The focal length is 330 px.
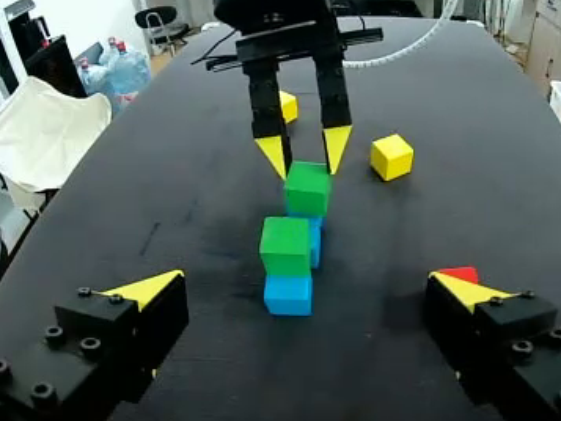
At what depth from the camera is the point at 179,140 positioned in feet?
1.35

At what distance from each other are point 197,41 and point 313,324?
0.67 m

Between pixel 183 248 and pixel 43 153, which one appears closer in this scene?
pixel 183 248

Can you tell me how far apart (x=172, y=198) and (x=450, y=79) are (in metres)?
0.43

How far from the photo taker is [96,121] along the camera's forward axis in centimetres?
119.1

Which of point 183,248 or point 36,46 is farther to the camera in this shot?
point 36,46

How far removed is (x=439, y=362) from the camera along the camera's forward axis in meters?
0.20

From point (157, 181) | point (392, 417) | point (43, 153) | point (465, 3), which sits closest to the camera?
point (392, 417)

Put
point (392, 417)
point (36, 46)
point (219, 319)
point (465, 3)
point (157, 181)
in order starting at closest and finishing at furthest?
1. point (392, 417)
2. point (219, 319)
3. point (157, 181)
4. point (36, 46)
5. point (465, 3)

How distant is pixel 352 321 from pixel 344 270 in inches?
1.75

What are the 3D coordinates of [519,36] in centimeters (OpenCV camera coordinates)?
(175.1, -120.3, 170.1)

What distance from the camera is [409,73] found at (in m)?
0.46

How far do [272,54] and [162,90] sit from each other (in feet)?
1.22

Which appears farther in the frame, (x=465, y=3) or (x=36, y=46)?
(x=465, y=3)

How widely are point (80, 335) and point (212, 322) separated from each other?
0.618 feet

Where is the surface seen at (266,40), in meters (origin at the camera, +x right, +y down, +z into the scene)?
(-0.012, -0.123, 0.218)

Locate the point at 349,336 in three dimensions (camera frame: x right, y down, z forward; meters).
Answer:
(0.048, 0.094, 0.227)

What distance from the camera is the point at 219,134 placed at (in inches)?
16.12

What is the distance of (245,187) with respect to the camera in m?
0.34

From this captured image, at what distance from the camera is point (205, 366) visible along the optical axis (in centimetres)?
22.3

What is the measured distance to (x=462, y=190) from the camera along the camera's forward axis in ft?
0.97

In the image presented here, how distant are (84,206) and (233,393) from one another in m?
0.28

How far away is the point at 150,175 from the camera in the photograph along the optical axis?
0.37 m
